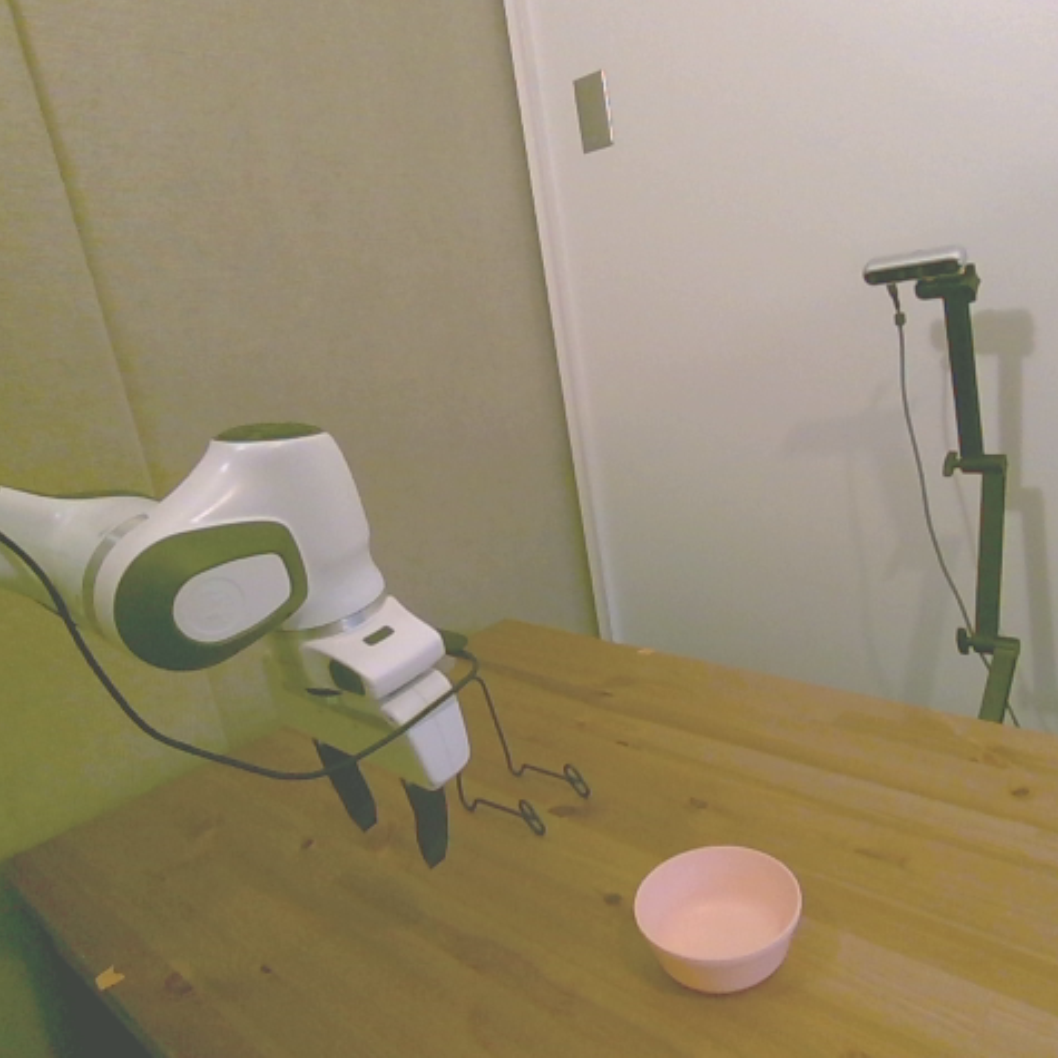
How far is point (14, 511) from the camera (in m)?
0.536
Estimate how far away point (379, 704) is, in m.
0.583
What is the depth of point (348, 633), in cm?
59.6
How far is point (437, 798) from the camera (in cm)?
65.5
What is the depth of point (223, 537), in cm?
51.7
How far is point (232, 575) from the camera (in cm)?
51.7
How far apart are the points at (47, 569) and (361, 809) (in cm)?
30.3
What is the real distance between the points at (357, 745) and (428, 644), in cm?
11.3
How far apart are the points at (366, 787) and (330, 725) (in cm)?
8.9
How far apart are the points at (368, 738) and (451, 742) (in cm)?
7.1
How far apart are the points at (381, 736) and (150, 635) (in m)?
0.176
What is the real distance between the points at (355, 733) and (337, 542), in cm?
15.5
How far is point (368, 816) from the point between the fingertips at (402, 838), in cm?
4.1
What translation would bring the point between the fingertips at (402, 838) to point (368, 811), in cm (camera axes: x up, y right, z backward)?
1.5, -3.3, -2.1
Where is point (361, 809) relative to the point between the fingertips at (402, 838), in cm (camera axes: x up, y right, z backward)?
1.8, -3.7, -1.5
